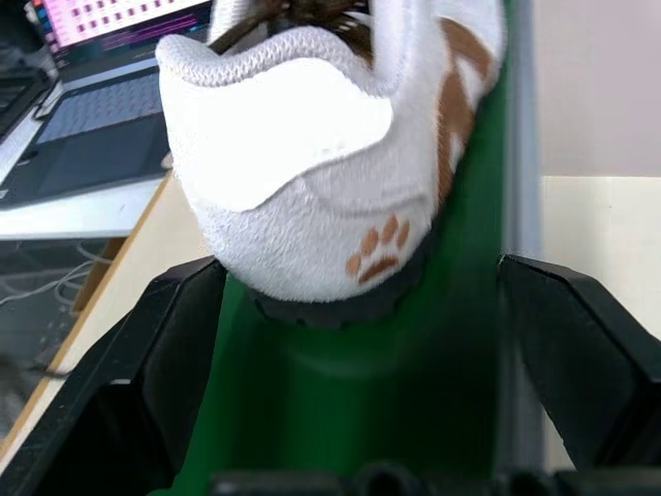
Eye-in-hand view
what depth is the surface at column 347, row 433 at
In m, please. No need to be exact. Tell me briefly.
0.09 m or so.

what depth is the surface at column 518, row 419 at
In m, please. No need to be exact. Tell me briefly.
0.09 m or so.

what depth is the surface at column 332, row 378 at
In m, please. No need to be exact. Tell me briefly.
0.10 m or so.

what depth is the surface at column 475, row 71 at
In m, please. No need to be exact. Tell me briefly.
0.11 m or so.

what depth is the surface at column 211, row 168 at
In m, please. No need to be exact. Tell me briefly.
0.08 m or so.

what depth is the surface at column 533, row 392 at
In m, please. No need to be exact. Tell me briefly.
0.09 m or so.

